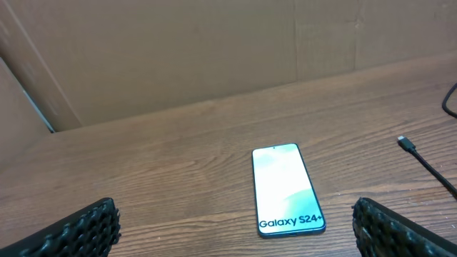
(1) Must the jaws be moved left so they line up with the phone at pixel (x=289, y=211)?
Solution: no
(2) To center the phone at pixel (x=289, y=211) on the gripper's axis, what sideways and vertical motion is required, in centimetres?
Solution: right 7.2 centimetres and down 13.5 centimetres
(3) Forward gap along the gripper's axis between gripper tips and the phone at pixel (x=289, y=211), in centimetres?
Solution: 13.2 centimetres
